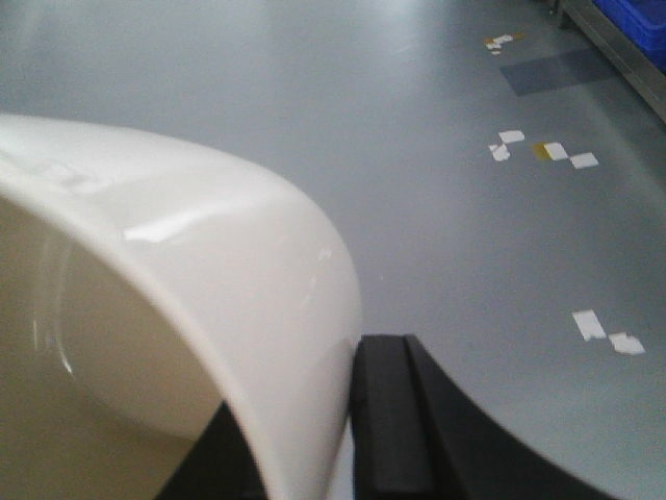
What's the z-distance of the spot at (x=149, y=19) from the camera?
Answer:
2.30 m or so.
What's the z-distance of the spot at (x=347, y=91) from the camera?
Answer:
1.75 m or so.
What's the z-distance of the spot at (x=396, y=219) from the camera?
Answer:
1.39 m or so.
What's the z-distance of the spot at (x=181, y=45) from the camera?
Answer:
2.11 m or so.
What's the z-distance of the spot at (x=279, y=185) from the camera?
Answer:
0.12 m or so.
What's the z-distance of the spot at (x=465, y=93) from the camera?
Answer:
1.63 m or so.
